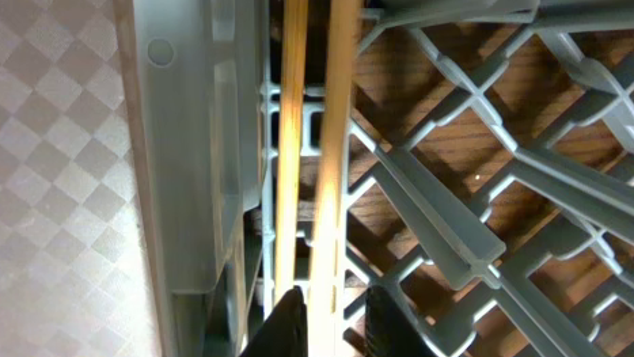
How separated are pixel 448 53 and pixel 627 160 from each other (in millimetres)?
91

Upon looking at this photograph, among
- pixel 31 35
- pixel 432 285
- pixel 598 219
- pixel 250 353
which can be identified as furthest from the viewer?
pixel 432 285

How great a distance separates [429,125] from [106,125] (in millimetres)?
122

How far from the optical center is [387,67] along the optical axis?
16.8 centimetres

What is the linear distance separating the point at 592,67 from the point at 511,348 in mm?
133

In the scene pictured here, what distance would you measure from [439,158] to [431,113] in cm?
2.0

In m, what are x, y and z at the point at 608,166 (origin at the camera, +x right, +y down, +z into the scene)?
(0.130, -0.005, 0.192)

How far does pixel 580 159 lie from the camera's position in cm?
18.9

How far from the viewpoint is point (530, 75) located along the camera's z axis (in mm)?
173

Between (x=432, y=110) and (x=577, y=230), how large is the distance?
0.082m

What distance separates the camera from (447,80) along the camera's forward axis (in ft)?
0.561

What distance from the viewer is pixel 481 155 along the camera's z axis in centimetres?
18.1

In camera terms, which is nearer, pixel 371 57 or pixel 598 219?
pixel 598 219

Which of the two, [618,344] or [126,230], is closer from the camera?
[126,230]

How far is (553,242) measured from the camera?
0.618ft

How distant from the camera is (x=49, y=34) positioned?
6.07 inches

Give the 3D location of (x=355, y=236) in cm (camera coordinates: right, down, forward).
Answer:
(1.6, 2.5, 18.8)

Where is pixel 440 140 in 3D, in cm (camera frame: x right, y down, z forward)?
(5.0, -1.6, 17.8)

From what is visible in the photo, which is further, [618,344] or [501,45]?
[618,344]

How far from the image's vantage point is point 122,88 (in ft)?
0.528

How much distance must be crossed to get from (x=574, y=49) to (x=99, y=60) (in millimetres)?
173

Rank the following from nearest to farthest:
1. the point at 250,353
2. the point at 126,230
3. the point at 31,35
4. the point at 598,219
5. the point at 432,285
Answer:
the point at 250,353 < the point at 598,219 < the point at 31,35 < the point at 126,230 < the point at 432,285

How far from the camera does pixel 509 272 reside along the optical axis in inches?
7.40
